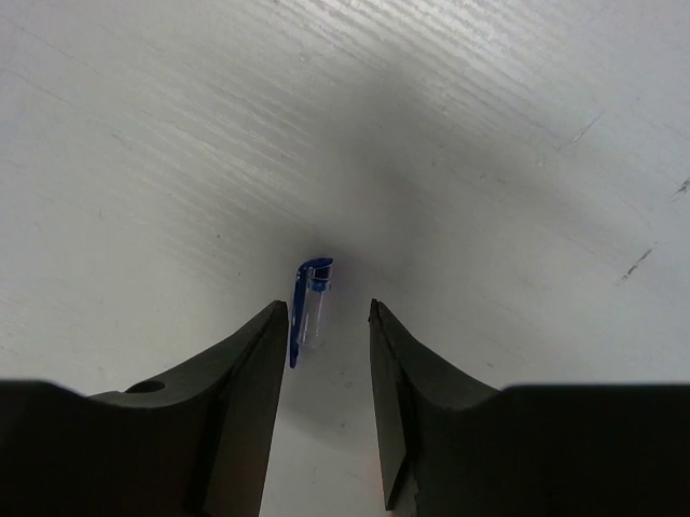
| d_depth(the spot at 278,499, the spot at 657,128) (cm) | 8.2 |
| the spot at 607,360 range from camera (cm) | 16.1 |
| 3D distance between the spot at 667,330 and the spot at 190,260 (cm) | 17.9 |
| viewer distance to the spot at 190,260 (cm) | 15.7 |
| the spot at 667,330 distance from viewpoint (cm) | 15.4 |
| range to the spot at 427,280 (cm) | 15.3 |
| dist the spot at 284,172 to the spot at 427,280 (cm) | 6.3 |
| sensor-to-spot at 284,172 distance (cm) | 14.1 |
